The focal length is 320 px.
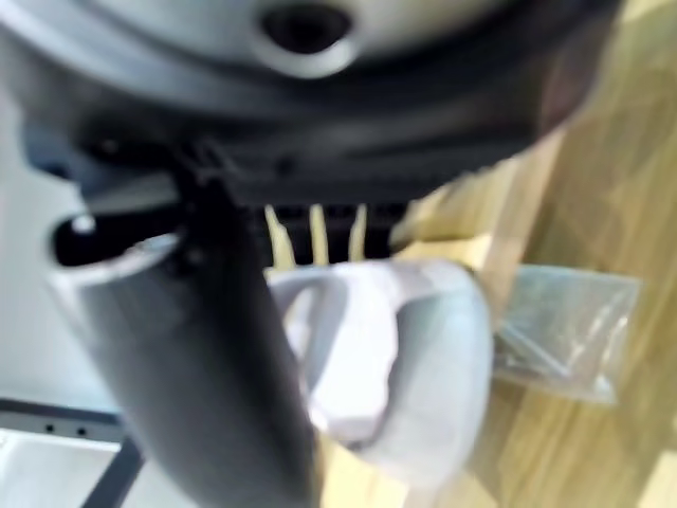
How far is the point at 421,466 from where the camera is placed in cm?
11.2

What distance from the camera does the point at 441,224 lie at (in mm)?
151

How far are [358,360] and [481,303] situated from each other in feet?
0.165

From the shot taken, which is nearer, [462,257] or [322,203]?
[322,203]

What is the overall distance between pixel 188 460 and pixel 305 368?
0.067m

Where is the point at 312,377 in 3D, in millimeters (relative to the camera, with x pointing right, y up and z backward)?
(-11, -47, -130)

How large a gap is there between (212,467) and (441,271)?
9.5 centimetres

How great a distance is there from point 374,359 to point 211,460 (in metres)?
0.067

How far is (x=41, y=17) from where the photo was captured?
0.036 m

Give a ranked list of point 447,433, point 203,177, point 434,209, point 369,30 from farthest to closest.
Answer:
point 434,209 → point 447,433 → point 203,177 → point 369,30

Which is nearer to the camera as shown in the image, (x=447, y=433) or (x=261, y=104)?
(x=261, y=104)

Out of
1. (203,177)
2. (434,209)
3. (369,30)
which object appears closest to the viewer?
(369,30)

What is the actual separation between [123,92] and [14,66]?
1.4cm

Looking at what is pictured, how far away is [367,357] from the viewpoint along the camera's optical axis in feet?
0.394

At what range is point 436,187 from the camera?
0.224ft

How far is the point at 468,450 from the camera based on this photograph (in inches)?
4.33

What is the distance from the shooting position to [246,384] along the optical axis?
0.208 ft

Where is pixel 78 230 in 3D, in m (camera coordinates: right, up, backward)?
(-0.050, 0.007, -0.060)

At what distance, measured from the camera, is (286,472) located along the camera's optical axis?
0.073 metres

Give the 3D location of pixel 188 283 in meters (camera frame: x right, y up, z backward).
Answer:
(-0.026, -0.003, -0.054)

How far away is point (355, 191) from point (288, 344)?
0.128 feet

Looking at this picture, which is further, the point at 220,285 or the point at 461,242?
the point at 461,242

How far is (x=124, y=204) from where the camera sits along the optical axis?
0.186 ft
